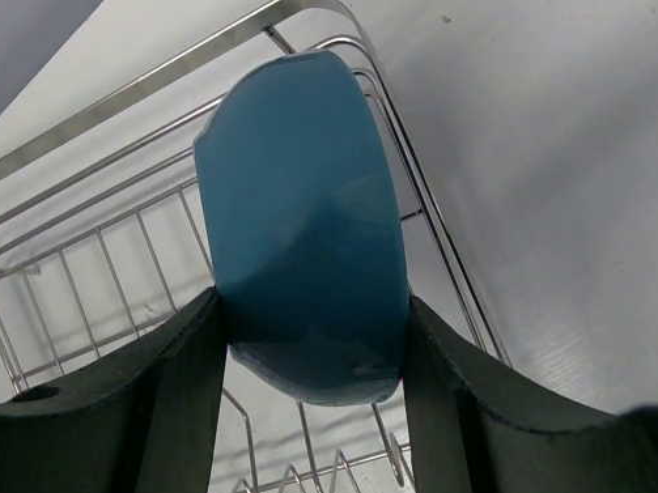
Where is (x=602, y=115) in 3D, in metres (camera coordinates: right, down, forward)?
(0.131, -0.063, 0.240)

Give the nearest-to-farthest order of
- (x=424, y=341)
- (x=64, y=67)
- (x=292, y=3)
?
1. (x=424, y=341)
2. (x=292, y=3)
3. (x=64, y=67)

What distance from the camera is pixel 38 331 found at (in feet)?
1.138

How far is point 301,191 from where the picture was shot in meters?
0.120

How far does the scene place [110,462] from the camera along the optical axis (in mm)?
72

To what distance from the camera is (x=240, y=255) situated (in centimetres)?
12.7

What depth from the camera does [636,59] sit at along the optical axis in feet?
0.767

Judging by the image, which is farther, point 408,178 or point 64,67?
point 64,67

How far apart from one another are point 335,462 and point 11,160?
0.225 meters

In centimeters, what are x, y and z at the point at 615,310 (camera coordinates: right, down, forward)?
(14.1, 3.2, 24.8)

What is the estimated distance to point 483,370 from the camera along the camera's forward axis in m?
0.090

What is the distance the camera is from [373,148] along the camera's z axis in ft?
0.392

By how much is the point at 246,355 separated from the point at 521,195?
173mm

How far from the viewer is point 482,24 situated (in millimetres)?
251

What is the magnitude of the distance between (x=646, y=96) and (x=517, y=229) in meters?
0.085

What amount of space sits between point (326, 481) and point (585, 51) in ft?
0.884

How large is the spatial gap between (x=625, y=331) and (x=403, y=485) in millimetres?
145

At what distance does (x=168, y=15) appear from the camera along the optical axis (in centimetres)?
29.7

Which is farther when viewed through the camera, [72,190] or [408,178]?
[72,190]

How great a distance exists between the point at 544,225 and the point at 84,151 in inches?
10.81

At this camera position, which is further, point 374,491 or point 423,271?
point 374,491

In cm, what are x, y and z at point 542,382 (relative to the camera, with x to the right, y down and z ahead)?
(11.0, 7.0, 26.1)

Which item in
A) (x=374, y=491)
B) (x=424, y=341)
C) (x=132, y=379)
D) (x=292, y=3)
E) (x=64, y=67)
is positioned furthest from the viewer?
(x=64, y=67)
